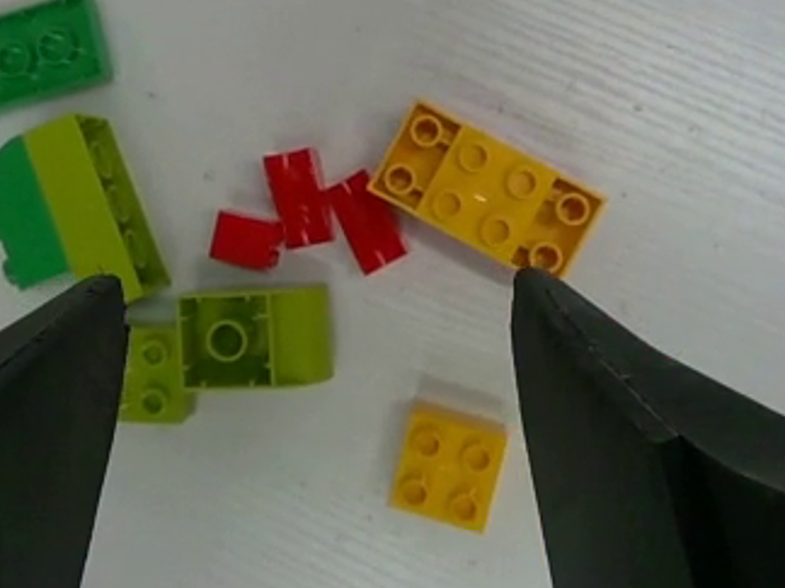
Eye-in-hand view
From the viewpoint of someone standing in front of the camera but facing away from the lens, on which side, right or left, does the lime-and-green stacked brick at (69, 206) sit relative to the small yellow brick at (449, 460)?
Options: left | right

left

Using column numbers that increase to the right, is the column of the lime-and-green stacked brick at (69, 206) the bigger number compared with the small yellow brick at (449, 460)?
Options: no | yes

no

